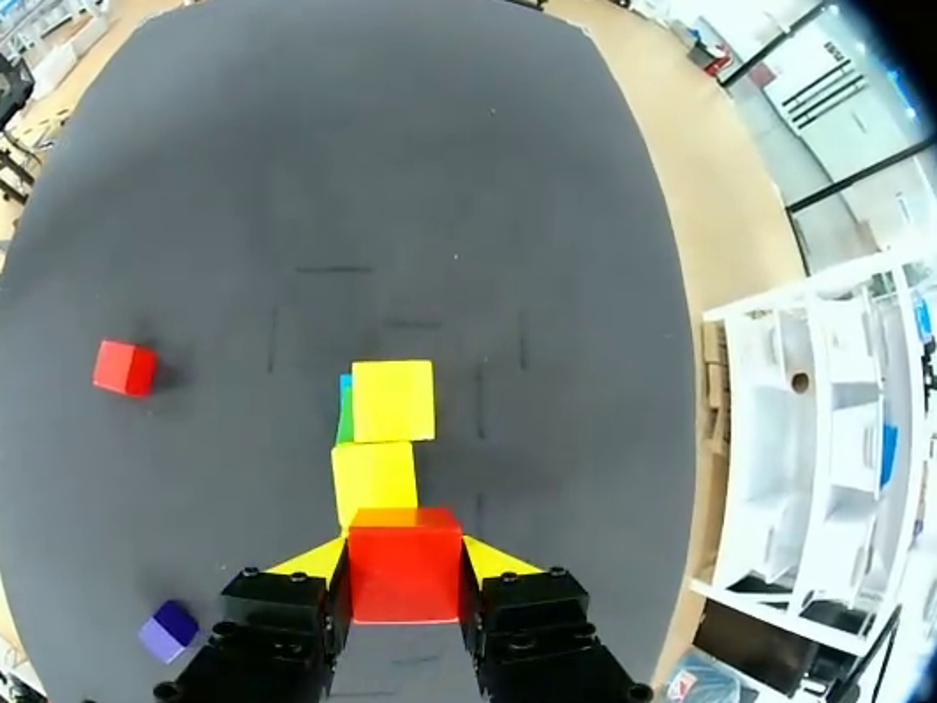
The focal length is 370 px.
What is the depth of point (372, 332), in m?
0.224
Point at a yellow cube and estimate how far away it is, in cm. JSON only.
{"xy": [393, 392], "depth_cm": 13.7}
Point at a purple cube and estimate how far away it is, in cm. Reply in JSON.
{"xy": [169, 631], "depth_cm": 16.6}
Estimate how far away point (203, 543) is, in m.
0.201
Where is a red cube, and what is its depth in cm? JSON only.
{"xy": [127, 367], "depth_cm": 17.2}
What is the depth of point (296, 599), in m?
0.065
